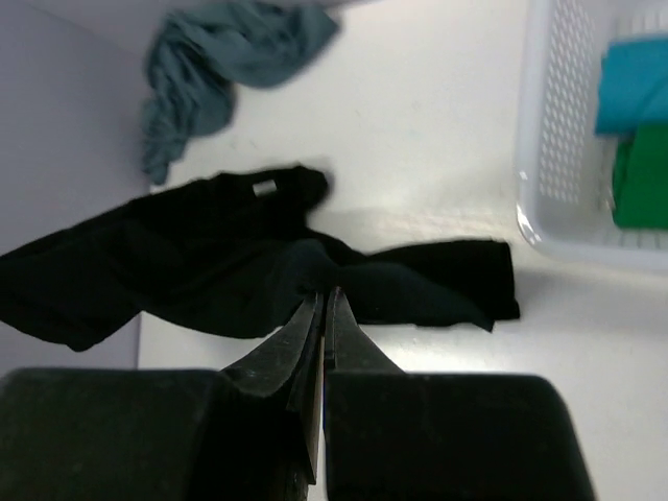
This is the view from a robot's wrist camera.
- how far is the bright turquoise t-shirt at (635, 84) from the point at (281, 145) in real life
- around 43.6 cm
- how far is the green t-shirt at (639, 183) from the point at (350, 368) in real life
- around 32.1 cm
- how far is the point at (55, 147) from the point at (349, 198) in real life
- around 53.8 cm
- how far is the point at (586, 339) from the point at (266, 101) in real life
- around 52.7 cm
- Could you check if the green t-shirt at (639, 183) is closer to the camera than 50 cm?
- yes
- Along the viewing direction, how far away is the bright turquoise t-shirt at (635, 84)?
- around 30.4 cm
